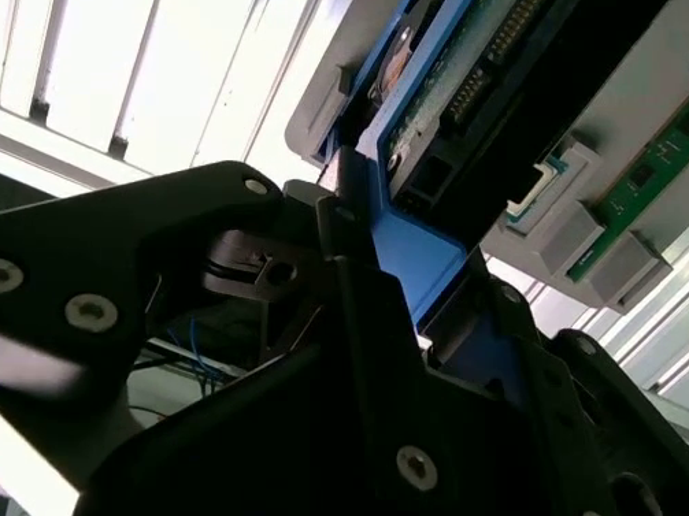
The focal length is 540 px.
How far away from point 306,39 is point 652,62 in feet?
0.50

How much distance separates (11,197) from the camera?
1.22m

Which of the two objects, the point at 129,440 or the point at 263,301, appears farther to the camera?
the point at 263,301

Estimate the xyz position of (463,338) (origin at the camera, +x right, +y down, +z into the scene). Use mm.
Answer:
(26, 18, 120)

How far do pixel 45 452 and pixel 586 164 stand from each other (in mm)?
249

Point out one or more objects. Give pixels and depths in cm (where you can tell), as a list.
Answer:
- blue bracket (415, 268): 12.3 cm
- disk (463, 71)

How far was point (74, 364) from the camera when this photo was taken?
0.205 feet

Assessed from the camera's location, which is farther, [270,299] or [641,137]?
[641,137]

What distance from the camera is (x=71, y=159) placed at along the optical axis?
0.28 meters

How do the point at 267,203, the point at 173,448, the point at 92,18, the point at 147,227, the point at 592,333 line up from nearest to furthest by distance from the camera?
the point at 173,448 < the point at 147,227 < the point at 267,203 < the point at 92,18 < the point at 592,333

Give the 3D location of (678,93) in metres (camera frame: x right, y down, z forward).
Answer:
(0.152, -0.075, 0.240)

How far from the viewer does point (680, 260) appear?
29.7cm

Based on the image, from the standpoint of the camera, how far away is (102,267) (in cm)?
7.5

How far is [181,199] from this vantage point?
0.310ft

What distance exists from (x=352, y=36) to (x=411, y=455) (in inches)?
8.11

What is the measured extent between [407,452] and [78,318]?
0.04 metres

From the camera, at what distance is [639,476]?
0.311 feet

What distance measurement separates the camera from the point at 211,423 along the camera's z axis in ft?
0.22
